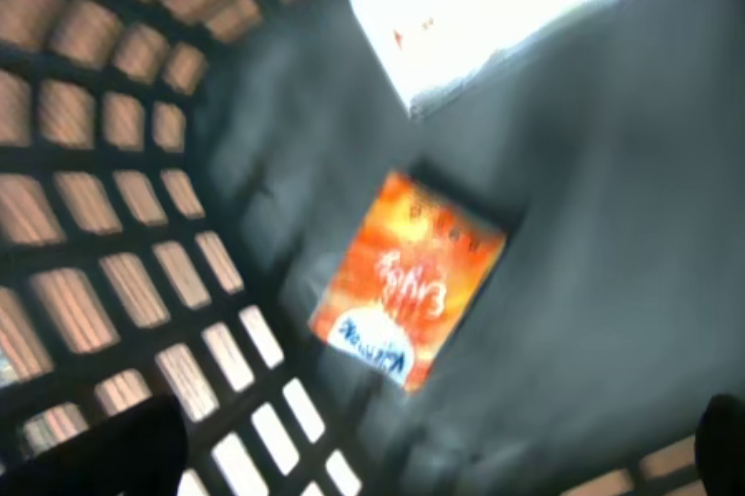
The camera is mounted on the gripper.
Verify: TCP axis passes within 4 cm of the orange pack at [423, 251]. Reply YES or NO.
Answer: YES
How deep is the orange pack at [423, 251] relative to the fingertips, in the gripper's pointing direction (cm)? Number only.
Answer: 10.9
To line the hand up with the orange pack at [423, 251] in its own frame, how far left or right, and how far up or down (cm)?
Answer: 0.4 left and 2.4 down
